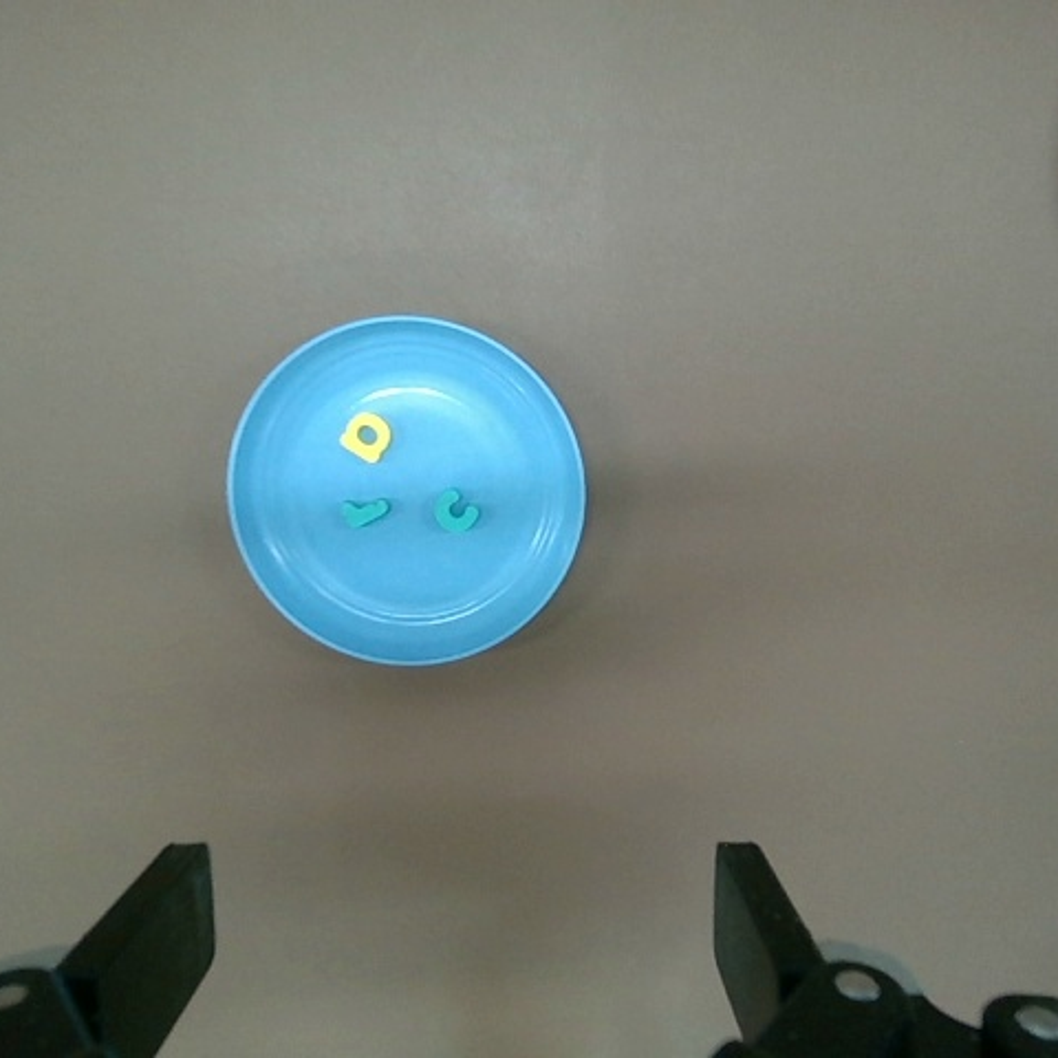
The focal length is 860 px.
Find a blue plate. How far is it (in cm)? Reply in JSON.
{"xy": [413, 530], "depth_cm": 49.7}
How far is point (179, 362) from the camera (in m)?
0.48
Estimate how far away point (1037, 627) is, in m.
0.53
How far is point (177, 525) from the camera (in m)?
0.50
